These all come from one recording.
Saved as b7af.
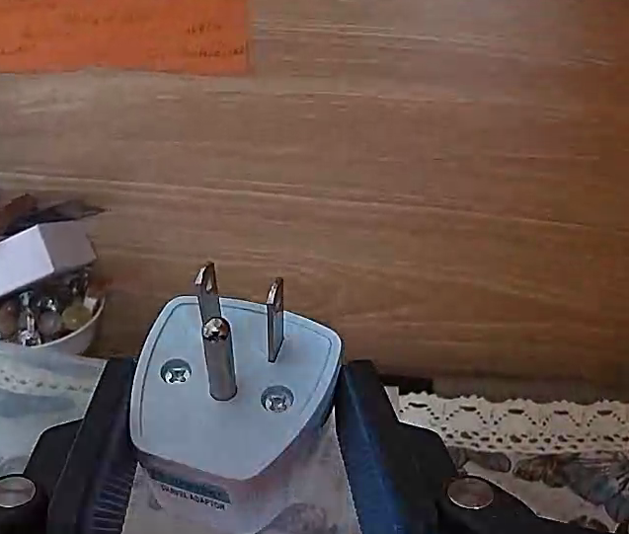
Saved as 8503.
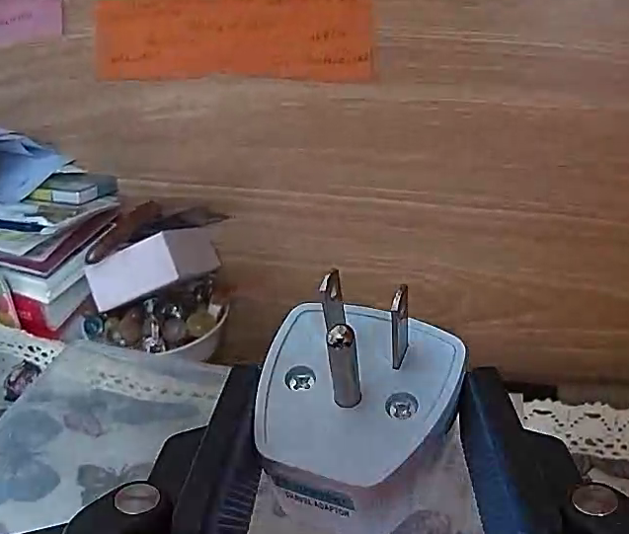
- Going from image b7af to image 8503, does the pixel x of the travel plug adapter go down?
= no
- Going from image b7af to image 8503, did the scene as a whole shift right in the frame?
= yes
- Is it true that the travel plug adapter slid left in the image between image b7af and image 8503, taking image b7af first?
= no
